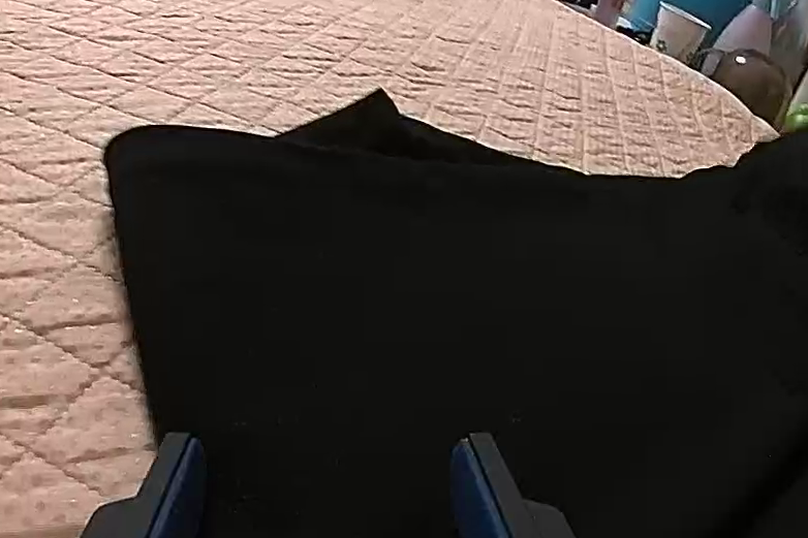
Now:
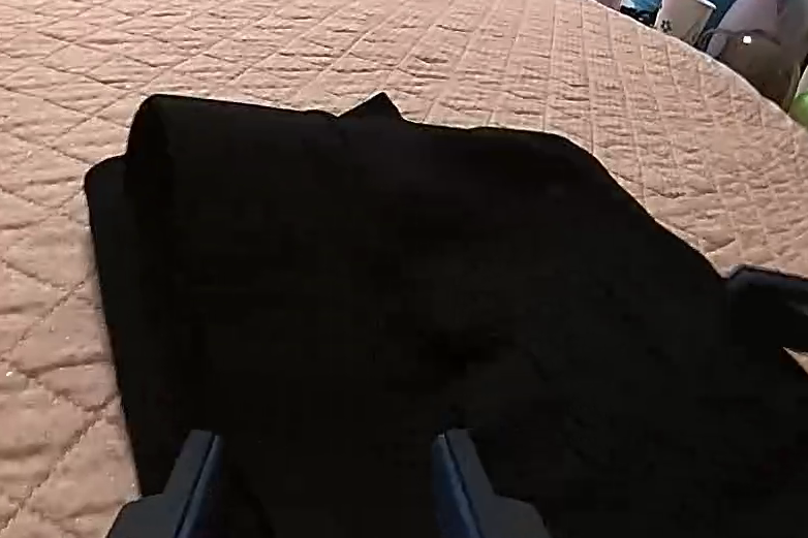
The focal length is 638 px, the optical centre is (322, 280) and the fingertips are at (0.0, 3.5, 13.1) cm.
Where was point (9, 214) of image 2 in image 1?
[22, 189]
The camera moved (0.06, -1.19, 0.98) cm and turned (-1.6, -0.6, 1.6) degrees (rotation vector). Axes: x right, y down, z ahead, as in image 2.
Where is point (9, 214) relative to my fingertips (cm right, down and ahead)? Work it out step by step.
Same point in image 1: (22, 189)
Lens distortion: noticeable, but triangulation still works here
Corrected for the turn = (22, 189) rotated by (1.6, 0.6, -1.6) degrees = (26, 180)
Parallax in y = 180 − 214 = -34 px
Pixels from centre = 180 − 280 = -100 px
Depth = (focal length × move down − pixels from centre × move ahead) ÷ parallax = (638 × (-1.19) − (-100) × 0.98) ÷ (-34) = (-759.22 − (-98)) ÷ (-34) = -661.22 ÷ (-34) = 19.4 cm
Right of the camera ≈ -10.5 cm
Down from the camera ≈ -2.2 cm
From the fingertips = (right, down, depth) − fingertips = (-10.5, -2.2, 19.4) − (0.0, 3.5, 13.1) = (-10.5, -5.7, 6.3) cm
Would closing now pinch that exact spot? no
